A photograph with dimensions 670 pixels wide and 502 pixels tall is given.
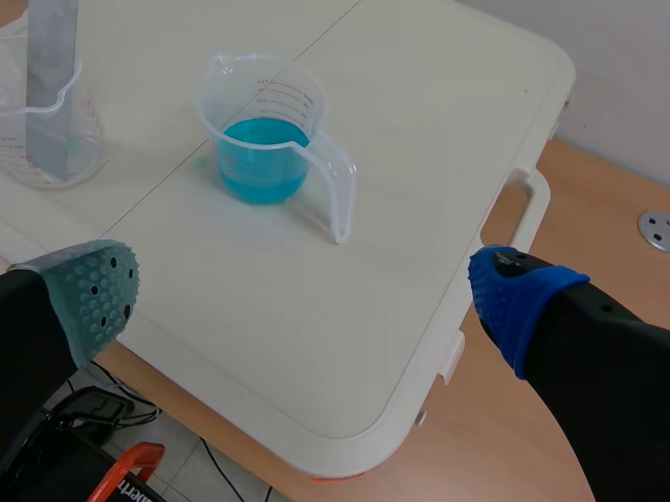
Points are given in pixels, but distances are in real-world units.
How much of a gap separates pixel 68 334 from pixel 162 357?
0.22 meters

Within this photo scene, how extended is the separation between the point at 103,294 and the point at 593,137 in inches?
31.16

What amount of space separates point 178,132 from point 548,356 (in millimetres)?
370

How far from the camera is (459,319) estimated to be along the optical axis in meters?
0.32

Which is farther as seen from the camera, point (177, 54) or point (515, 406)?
point (515, 406)

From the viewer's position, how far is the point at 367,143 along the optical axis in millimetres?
391

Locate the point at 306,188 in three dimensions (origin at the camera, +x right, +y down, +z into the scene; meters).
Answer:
(-0.031, -0.052, 0.359)

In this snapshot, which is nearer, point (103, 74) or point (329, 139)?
point (329, 139)

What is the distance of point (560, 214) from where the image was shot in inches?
24.46

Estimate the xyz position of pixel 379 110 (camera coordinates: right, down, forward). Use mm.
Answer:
(38, -139, 412)

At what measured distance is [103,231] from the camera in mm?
323

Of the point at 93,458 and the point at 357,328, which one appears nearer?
the point at 357,328

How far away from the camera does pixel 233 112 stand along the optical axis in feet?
1.11

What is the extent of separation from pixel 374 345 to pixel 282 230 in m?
0.12

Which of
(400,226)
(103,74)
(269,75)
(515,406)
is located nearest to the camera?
(269,75)

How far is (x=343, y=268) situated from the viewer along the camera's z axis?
0.33 meters

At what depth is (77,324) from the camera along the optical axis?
88 mm

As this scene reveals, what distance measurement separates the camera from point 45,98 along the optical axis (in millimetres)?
307

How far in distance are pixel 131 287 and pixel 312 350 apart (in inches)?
8.07

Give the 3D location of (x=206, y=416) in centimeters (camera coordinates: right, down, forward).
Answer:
(-9.3, 11.7, 28.2)

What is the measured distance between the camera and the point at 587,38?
1.933 ft

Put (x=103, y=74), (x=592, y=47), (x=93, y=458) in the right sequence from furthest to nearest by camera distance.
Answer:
1. (x=592, y=47)
2. (x=93, y=458)
3. (x=103, y=74)

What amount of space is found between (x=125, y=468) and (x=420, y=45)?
556 millimetres
